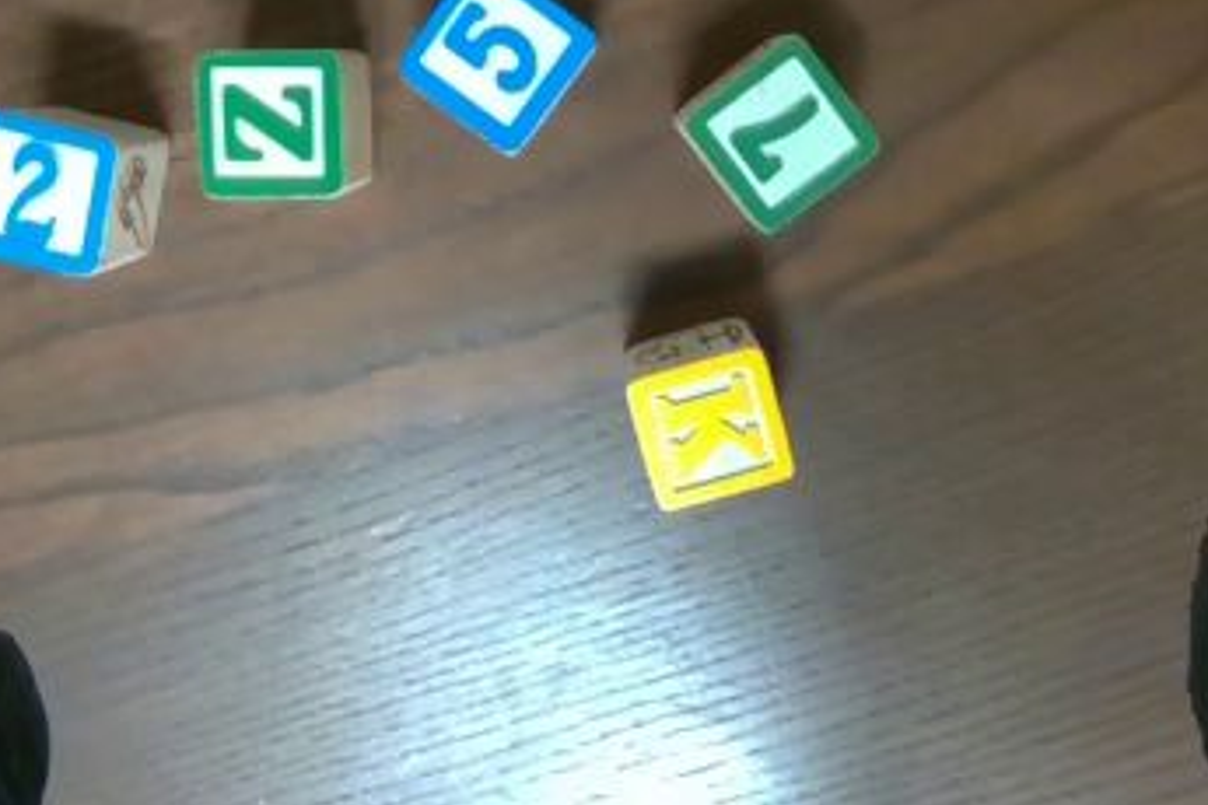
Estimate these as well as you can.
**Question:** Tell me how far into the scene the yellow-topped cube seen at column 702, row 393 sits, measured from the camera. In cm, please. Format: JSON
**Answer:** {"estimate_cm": 24.0}

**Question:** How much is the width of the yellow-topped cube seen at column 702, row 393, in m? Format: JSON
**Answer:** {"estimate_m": 0.030}

